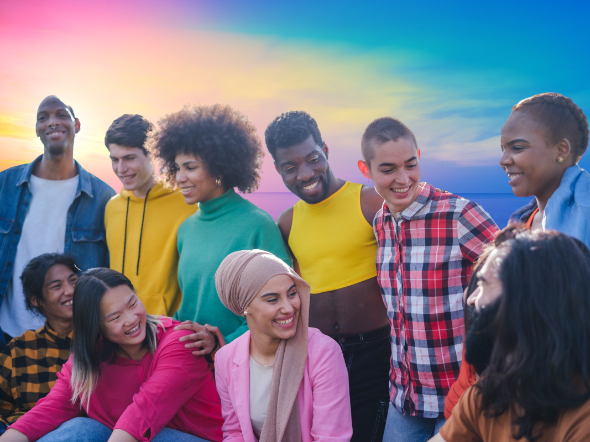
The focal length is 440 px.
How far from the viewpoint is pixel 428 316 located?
256 centimetres

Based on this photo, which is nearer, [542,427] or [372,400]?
[542,427]

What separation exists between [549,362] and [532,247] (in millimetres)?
379

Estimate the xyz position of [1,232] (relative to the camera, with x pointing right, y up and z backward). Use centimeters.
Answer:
(-292, -12, -435)

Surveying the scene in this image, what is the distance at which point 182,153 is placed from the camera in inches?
140

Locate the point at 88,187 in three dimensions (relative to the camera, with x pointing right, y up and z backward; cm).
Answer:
(-207, 34, -439)

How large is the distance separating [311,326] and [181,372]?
1.09m

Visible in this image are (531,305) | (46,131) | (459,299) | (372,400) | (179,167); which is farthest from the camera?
(46,131)

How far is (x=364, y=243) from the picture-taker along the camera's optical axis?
127 inches

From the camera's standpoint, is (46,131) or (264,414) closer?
(264,414)

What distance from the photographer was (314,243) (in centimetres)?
336

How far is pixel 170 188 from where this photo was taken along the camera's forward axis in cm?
388

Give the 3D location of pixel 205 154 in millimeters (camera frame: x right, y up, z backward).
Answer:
(-722, 541, -3550)

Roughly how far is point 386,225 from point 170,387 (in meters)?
1.72

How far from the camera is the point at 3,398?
3.38m

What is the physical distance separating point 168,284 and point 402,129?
2273 mm

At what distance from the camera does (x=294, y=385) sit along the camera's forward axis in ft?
8.01

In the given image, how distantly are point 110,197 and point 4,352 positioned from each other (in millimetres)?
1723

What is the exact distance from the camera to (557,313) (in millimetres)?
1432

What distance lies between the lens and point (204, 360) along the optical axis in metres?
2.97

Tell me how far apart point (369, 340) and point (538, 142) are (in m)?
1.72

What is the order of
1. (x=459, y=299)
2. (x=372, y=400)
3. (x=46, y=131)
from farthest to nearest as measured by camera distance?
(x=46, y=131) → (x=372, y=400) → (x=459, y=299)

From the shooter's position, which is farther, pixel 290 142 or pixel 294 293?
pixel 290 142
